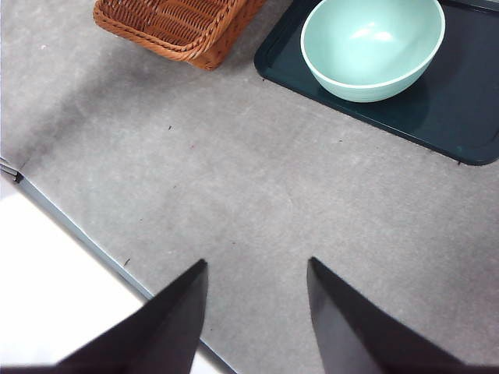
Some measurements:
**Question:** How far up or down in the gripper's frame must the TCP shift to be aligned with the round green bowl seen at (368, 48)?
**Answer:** 73 mm up.

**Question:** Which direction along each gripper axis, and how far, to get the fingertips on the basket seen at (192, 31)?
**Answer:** 79 mm left, then 93 mm up, then 378 mm forward.

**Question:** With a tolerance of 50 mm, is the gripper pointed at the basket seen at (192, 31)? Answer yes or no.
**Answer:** No.

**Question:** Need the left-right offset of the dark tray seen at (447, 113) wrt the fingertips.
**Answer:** 173 mm right.

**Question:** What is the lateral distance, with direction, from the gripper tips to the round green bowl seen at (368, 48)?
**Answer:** 117 mm right.

